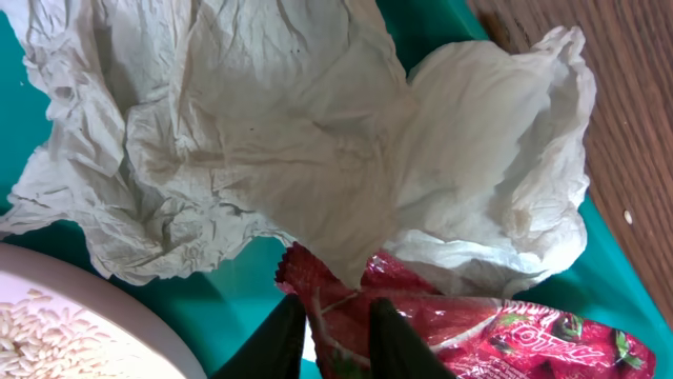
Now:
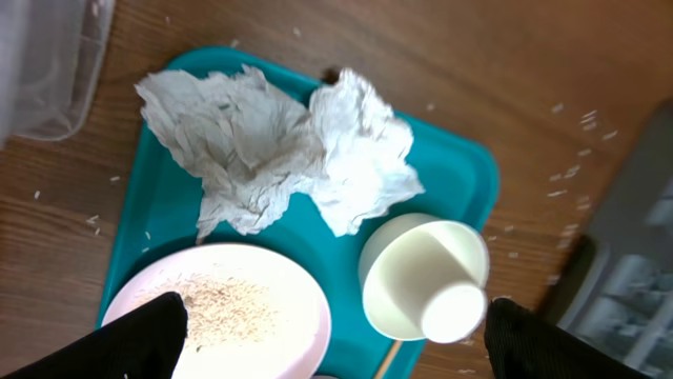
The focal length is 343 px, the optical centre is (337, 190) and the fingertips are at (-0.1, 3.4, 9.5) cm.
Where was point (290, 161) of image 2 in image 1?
[267, 192]
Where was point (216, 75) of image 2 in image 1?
out of view
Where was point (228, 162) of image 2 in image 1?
[142, 100]
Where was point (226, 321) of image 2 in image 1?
out of view
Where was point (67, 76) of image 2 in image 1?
out of view
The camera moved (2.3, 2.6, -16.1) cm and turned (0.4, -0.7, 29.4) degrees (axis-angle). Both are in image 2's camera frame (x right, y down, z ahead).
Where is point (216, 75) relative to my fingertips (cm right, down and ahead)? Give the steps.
Same point in image 1: out of view, so can't triangulate
Depth by eye ≈ 23.1 cm
Right of the camera = (x - centre x) * depth / focal length = (216 - 337) * 23.1 / 343 = -8.1 cm
Down from the camera = (y - centre y) * depth / focal length = (75 - 190) * 23.1 / 343 = -7.7 cm
Offset = (right, down, depth) - fingertips = (-8.1, -7.7, 23.1) - (-0.1, 3.4, 9.5) = (-8.0, -11.1, 13.6) cm
Between the fingers? no
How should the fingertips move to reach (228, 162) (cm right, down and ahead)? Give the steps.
Same point in image 1: (142, 100)
Lens distortion: small
With the camera's turn undone = (142, 100) rotated by (-0.4, 0.7, -29.4) degrees = (129, 208)
Disparity in x = 129 - 228 = -99 px
Pixels from centre = 129 - 337 = -208 px
Depth = (focal length * move right - pixels from centre * move ahead) / disparity = (343 * 2.3 - (-208) * (-16.1)) / (-99) = (788.9 - 3348.8) / (-99) = -2559.9 / (-99) = 25.9 cm
Right of the camera = (x - centre x) * depth / focal length = (228 - 337) * 25.9 / 343 = -8.2 cm
Down from the camera = (y - centre y) * depth / focal length = (162 - 190) * 25.9 / 343 = -2.1 cm
Offset = (right, down, depth) - fingertips = (-8.2, -2.1, 25.9) - (-0.1, 3.4, 9.5) = (-8.1, -5.5, 16.4) cm
Between the fingers? no
